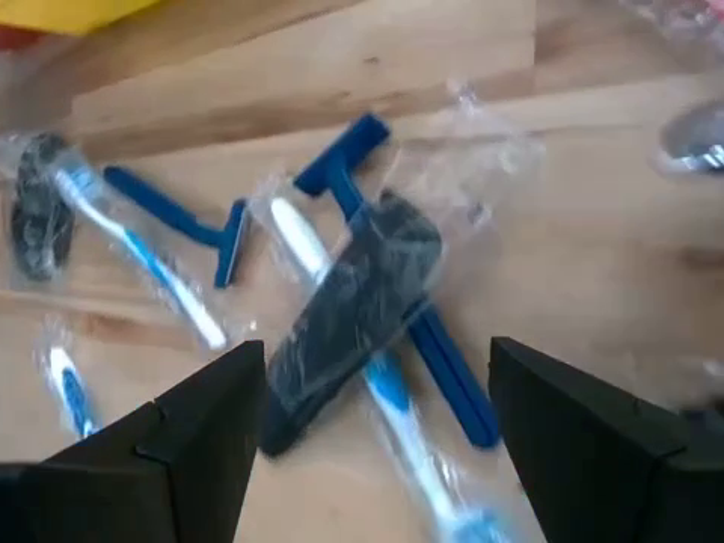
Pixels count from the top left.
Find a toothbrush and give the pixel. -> <297, 240>
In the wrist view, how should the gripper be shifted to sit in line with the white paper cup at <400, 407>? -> No white paper cup in view.
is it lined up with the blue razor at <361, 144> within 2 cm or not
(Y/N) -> N.
